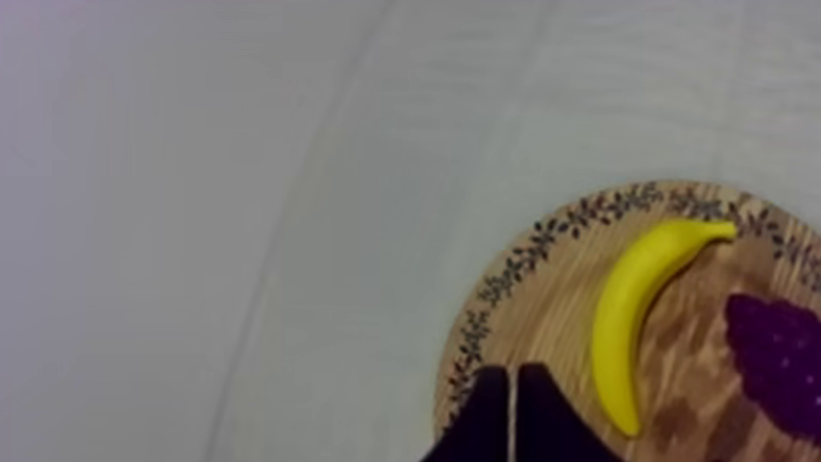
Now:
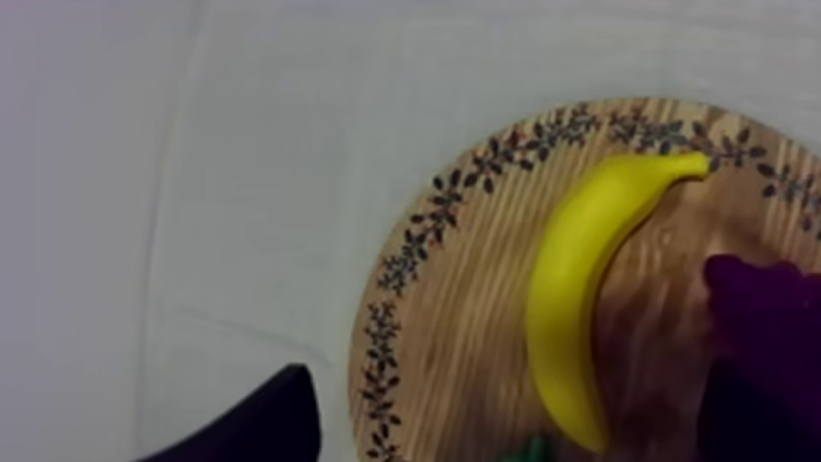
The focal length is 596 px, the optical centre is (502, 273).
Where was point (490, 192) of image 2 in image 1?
[576, 238]
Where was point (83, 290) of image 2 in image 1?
[216, 268]
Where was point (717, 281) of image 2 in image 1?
[734, 315]
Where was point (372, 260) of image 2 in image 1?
[474, 278]
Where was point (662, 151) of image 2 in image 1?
[705, 219]
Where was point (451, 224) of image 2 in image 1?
[543, 258]
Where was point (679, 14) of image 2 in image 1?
[727, 125]
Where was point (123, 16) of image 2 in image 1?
[296, 57]
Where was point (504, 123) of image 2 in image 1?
[592, 189]
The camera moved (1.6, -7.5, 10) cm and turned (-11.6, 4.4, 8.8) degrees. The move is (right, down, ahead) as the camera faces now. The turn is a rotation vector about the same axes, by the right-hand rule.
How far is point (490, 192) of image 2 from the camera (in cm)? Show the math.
Match in image 1: (576, 238)
Lens distortion: small
Corrected for the turn = (576, 238) rotated by (11.6, -4.4, -8.8) degrees = (516, 107)
Disparity in y = 107 − 192 = -85 px
Pixels from centre = 107 − 273 = -166 px
Depth = (focal length × move down − pixels from centre × move ahead) / disparity = (596 × (-7.5) − (-166) × 10) / (-85) = (-4470 − (-1660)) / (-85) = -2810 / (-85) = 33.1 cm
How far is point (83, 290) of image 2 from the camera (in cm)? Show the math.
Match in image 1: (216, 268)
Lens distortion: too large to triangulate
Depth by eye ≈ 37.5 cm
